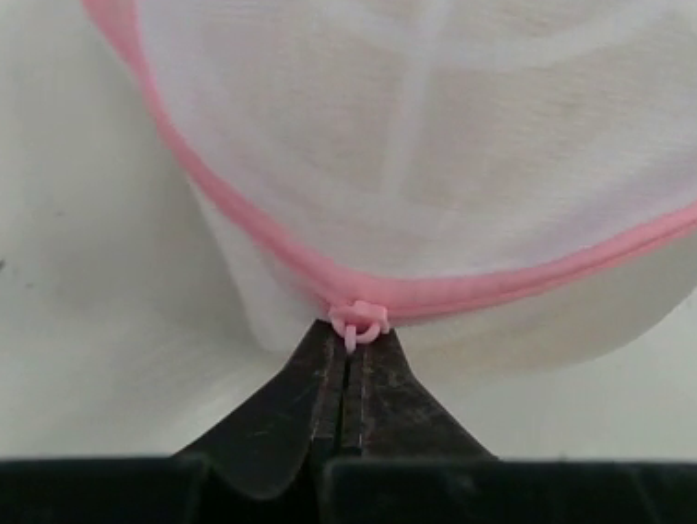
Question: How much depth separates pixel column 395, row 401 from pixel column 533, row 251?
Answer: 3.8 centimetres.

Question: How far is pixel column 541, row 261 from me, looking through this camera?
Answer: 13.3 centimetres.

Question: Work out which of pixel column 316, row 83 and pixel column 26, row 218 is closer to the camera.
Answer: Pixel column 316, row 83.

